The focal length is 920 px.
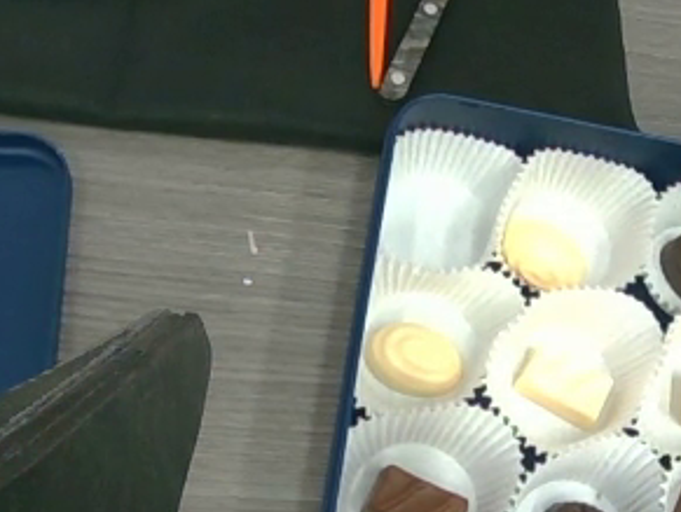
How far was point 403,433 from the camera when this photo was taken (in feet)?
1.100

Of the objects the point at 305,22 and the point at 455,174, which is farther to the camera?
the point at 305,22

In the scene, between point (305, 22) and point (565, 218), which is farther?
point (305, 22)

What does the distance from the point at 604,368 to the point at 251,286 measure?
0.144 m

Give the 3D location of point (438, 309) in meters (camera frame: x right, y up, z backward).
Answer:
(0.040, -0.021, -0.364)

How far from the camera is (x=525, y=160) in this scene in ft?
1.231

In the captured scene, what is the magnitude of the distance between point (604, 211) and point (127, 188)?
7.74 inches

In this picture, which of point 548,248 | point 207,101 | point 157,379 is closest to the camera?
point 157,379

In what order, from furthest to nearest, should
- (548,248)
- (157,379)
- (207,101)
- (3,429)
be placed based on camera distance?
(207,101), (548,248), (157,379), (3,429)

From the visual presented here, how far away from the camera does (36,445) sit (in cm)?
9.9

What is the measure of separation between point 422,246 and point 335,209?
0.040 metres

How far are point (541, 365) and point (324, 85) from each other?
0.156 m

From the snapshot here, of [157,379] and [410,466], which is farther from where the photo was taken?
[410,466]

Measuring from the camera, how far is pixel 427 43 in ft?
1.362

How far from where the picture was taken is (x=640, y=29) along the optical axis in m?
0.447

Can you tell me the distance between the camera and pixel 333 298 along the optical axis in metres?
0.376

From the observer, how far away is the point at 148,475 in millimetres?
130

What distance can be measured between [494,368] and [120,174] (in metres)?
0.173

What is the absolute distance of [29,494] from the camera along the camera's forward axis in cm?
9.8

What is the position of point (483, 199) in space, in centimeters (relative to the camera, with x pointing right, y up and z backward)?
(6.1, 2.4, -38.5)

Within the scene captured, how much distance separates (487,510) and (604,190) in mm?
140

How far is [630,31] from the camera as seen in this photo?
446mm

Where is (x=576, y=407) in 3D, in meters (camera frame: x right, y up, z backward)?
(0.091, -0.058, -0.345)
